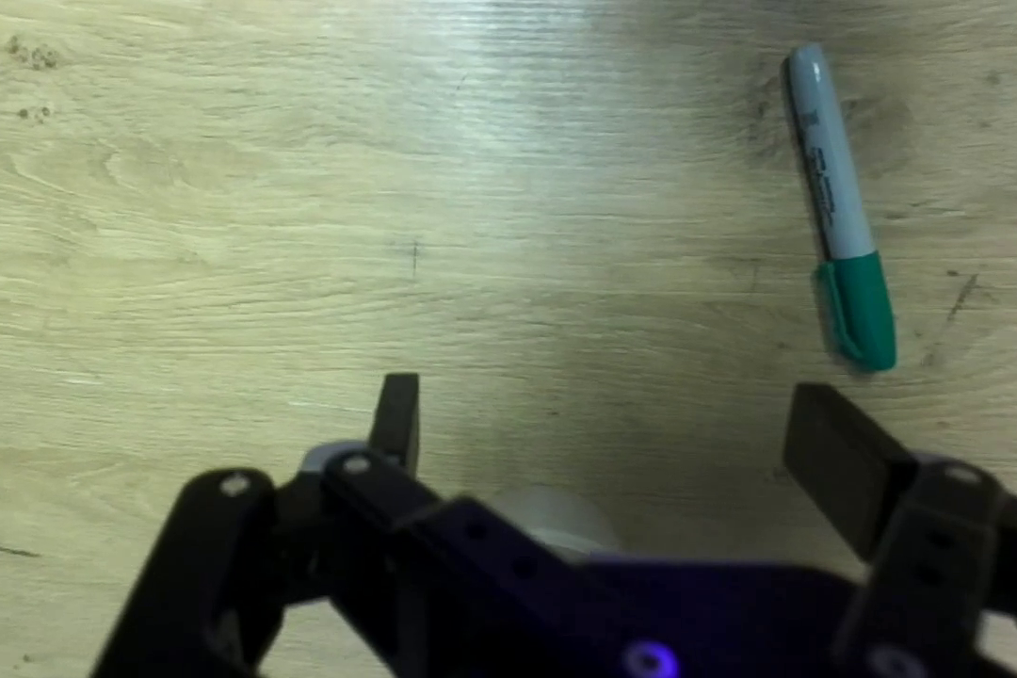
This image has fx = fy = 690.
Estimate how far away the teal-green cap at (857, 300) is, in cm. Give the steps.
True size ≈ 4.9 cm
Endpoints: (847, 259), (875, 370)
Apparent size = √((875 − 847)² + (370 − 259)²) = 114 px
Distance = focal length × true size / apparent size = 690 × 4.9 / 114 = 29.7 cm
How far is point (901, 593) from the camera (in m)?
0.080
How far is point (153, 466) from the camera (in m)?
0.362
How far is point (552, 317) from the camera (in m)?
0.317
